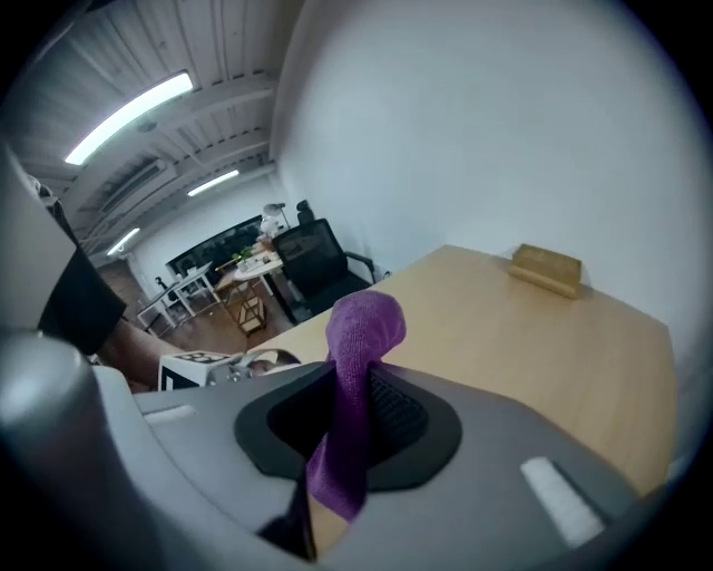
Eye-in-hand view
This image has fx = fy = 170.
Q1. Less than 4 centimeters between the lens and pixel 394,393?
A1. No

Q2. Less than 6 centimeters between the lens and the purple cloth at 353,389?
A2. No

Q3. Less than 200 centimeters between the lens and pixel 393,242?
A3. Yes

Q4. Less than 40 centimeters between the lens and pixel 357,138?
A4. No

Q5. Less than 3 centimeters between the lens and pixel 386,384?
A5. No

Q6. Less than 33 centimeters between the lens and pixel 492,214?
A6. No

